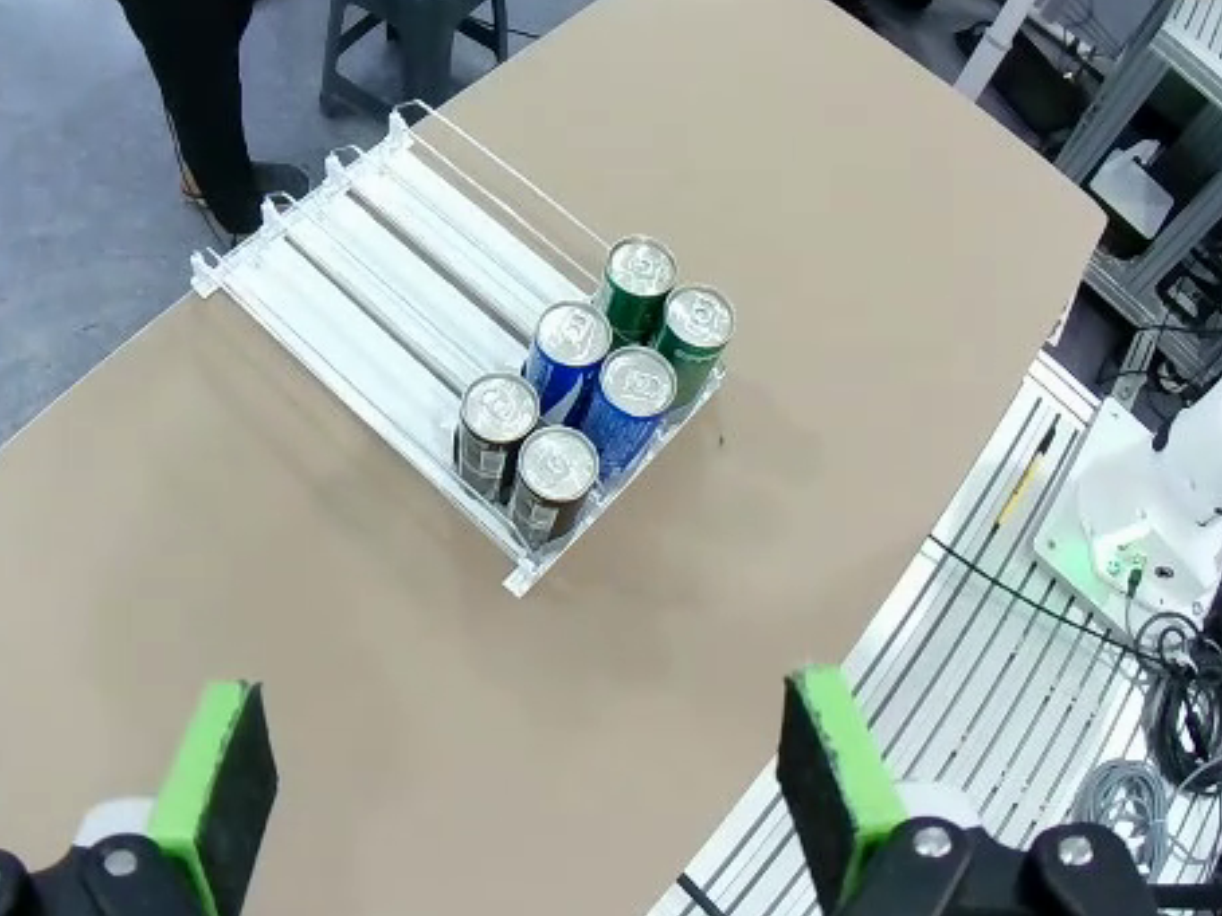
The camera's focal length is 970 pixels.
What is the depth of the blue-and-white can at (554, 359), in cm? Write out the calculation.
Real size ≈ 4.8 cm
Edges: (529, 351), (598, 374)
Size in the image = √((598 − 529)² + (374 − 351)²) = 73 px
Depth = focal length × real size ÷ size in the image = 970 × 4.8 ÷ 73 = 63.8 cm
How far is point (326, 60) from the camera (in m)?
1.904
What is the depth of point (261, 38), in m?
2.106
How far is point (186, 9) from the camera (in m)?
1.220
